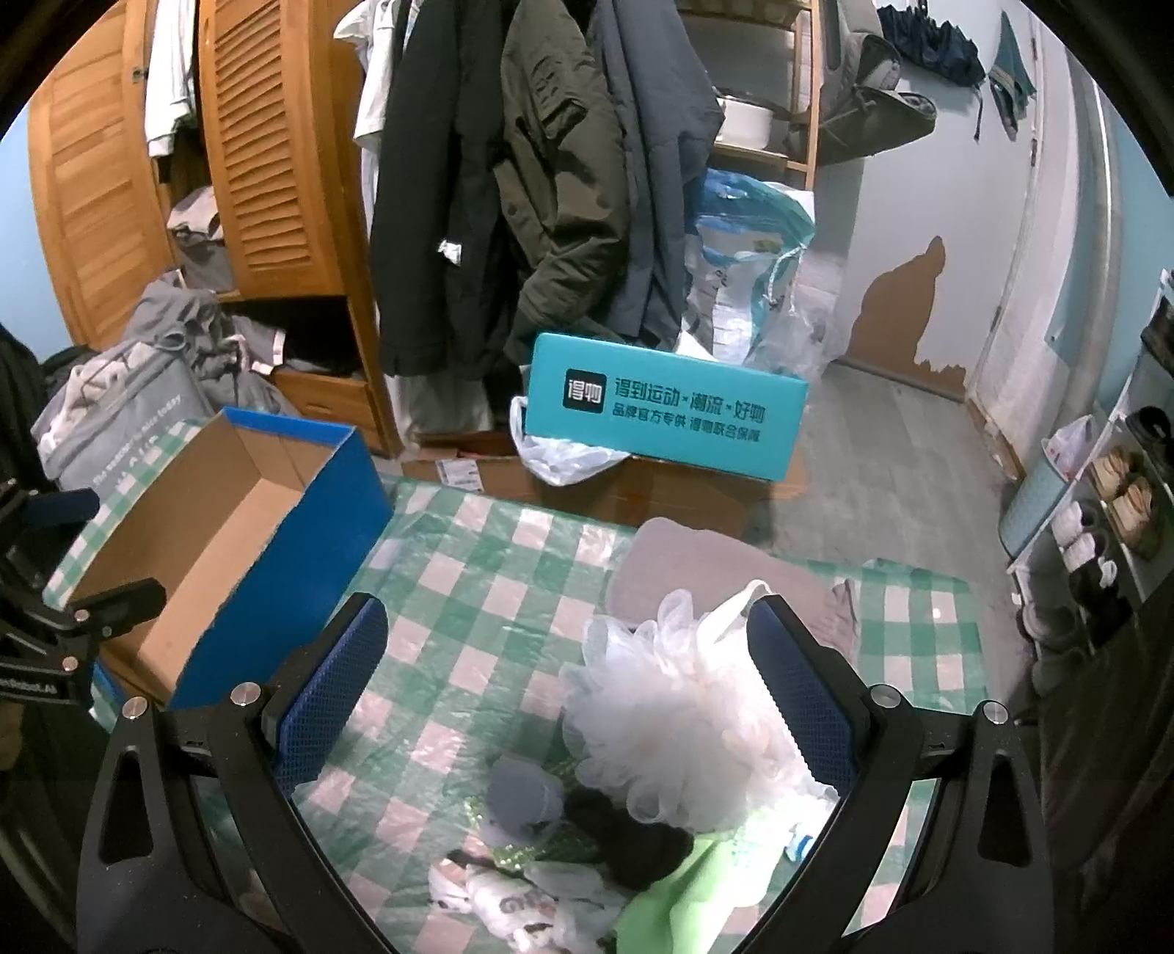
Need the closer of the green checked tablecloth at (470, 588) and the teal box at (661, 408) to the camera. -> the green checked tablecloth
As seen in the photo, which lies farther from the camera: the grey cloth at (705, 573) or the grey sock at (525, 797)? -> the grey cloth
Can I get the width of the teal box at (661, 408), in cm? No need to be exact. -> 13 centimeters
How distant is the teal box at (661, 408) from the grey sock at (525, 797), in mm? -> 440 millimeters
